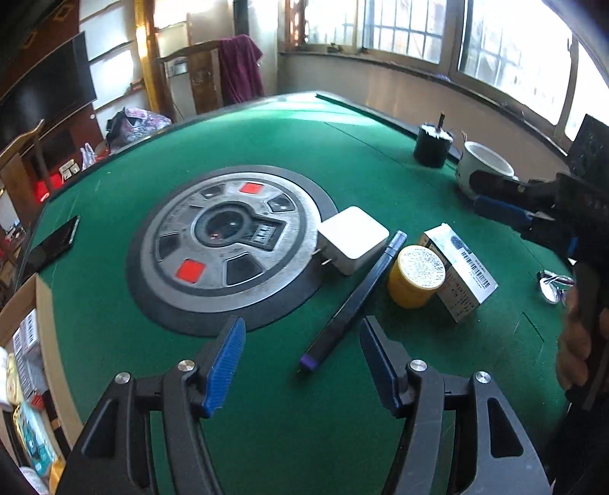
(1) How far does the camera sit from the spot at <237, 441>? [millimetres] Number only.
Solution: 110
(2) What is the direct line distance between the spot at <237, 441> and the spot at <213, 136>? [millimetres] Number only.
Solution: 449
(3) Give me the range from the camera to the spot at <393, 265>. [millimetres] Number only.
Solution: 170
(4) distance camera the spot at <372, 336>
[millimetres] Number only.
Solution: 95
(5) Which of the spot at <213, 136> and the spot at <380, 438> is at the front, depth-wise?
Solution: spot at <380, 438>
